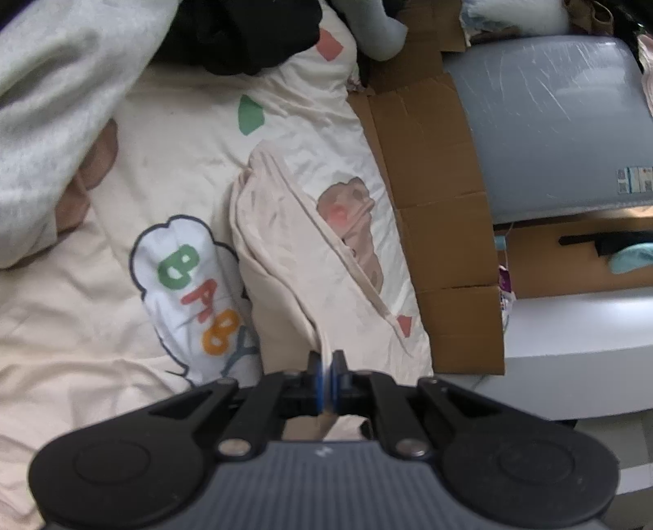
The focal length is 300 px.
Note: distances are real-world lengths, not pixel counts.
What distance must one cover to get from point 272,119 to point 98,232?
0.853ft

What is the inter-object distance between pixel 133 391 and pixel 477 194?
2.324 ft

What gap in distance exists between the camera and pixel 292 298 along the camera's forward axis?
17.6 cm

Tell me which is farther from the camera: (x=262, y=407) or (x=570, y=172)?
(x=570, y=172)

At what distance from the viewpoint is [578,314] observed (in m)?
0.678

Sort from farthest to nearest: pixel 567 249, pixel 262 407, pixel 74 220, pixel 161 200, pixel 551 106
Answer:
pixel 567 249, pixel 551 106, pixel 161 200, pixel 74 220, pixel 262 407

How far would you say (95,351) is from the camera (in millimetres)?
166

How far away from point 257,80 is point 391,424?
0.391 m

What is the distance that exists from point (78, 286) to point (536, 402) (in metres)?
0.999

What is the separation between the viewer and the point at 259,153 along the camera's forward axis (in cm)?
31.4

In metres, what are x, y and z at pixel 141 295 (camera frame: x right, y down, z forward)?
(-0.143, 0.007, 0.202)

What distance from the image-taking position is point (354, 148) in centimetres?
50.0

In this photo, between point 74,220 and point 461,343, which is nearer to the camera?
point 74,220

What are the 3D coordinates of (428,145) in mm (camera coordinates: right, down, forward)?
(244, -334, 624)

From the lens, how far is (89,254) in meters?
0.166

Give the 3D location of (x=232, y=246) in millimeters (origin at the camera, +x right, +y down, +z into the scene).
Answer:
(-91, -39, 286)

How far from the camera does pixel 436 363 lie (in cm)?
76.5

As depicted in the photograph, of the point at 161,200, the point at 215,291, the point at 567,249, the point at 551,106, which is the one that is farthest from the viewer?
the point at 567,249

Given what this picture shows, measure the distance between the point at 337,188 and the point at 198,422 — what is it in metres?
0.423

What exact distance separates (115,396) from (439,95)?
30.86 inches

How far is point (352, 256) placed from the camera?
42.9cm

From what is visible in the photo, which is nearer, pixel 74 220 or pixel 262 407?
pixel 262 407

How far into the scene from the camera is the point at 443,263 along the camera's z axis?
0.684 meters
